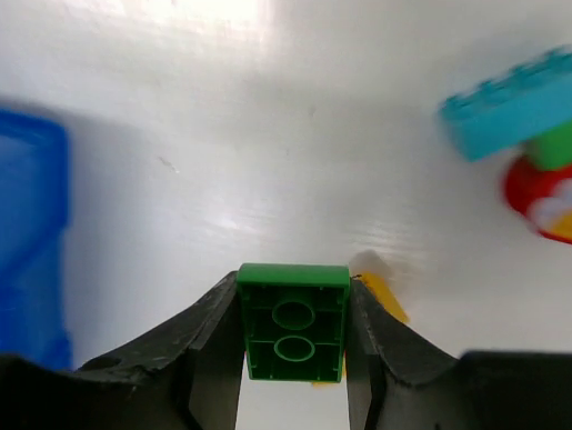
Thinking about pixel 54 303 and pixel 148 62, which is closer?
pixel 148 62

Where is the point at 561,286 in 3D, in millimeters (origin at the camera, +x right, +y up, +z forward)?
(164, -42, 246)

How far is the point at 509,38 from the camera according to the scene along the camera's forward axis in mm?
195

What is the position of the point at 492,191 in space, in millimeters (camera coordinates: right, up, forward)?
(109, 12, 224)

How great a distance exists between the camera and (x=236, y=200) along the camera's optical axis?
0.233m

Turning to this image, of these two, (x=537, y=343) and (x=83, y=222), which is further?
(x=537, y=343)

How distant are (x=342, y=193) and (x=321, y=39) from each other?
7.5cm

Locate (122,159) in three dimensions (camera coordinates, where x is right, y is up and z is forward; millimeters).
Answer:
(-82, 28, 226)

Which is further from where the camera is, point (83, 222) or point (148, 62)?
point (83, 222)

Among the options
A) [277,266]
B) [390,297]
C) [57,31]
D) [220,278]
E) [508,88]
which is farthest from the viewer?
[220,278]

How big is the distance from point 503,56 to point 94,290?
0.250m

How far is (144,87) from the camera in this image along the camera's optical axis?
0.694 ft

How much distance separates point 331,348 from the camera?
14.0cm

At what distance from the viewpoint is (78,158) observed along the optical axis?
227 millimetres

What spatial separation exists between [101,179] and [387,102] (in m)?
0.149

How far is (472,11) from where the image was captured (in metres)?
0.192

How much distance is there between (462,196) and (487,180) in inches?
0.57

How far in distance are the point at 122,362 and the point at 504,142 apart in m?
0.172

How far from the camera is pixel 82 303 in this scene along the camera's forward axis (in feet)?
0.864

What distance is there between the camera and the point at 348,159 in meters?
0.221

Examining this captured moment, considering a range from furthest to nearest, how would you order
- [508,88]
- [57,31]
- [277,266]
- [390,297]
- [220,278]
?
[220,278] > [390,297] > [57,31] > [508,88] > [277,266]

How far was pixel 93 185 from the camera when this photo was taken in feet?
0.762

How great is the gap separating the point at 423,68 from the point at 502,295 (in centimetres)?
14.1
